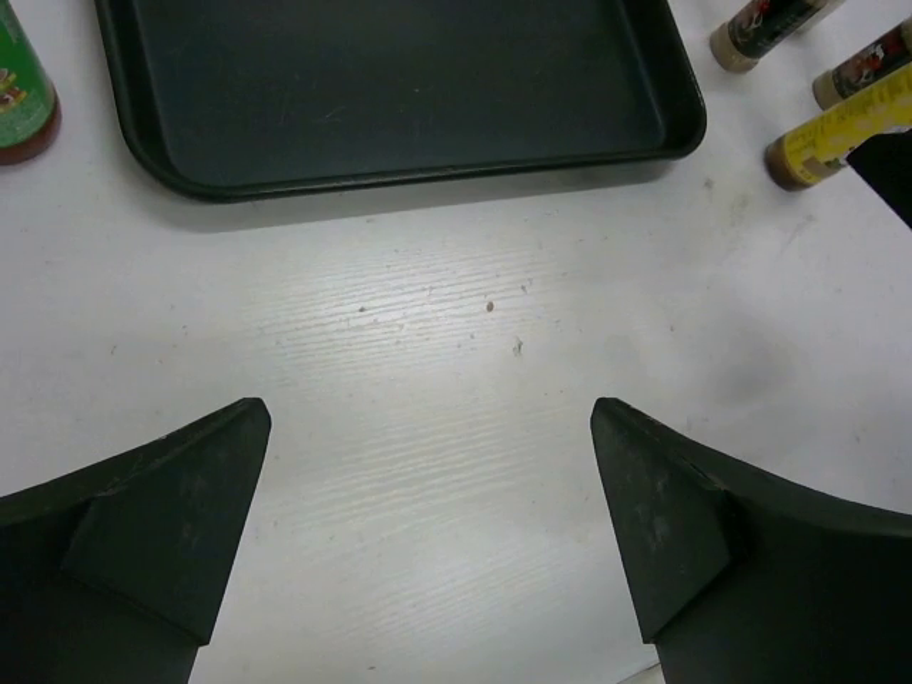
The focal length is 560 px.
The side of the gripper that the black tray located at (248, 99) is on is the left.
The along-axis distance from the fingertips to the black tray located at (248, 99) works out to 0.195 m.
